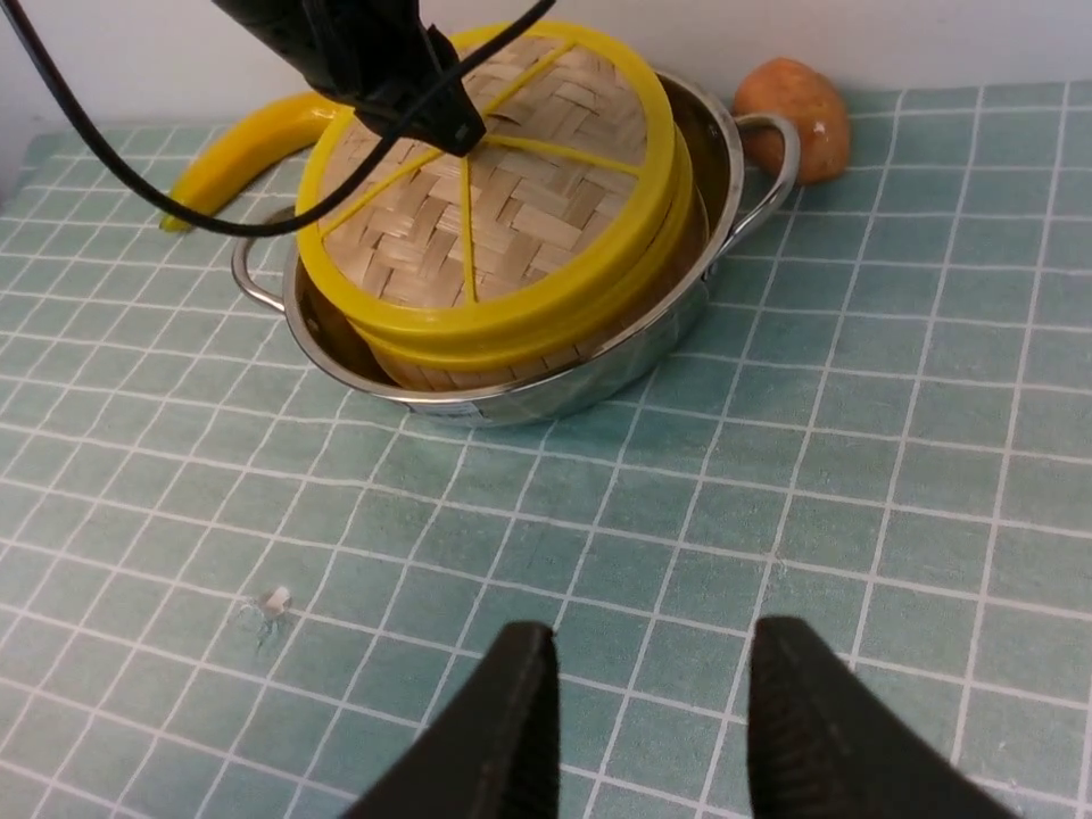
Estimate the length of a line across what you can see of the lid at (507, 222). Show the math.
Physical span ≈ 21.6 cm
Edges: (379, 344), (658, 80)
Apparent span = √((658 − 379)² + (344 − 80)²) = 384 px
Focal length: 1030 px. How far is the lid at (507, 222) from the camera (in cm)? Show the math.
Distance = focal length × physical span ÷ apparent span = 1030 × 21.6 ÷ 384 = 57.9 cm
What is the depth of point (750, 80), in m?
0.668
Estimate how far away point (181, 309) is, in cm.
79.6
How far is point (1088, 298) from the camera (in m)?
0.545
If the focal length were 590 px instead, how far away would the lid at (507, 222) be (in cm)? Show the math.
Distance = focal length × physical span ÷ apparent span = 590 × 21.6 ÷ 384 = 33.2 cm
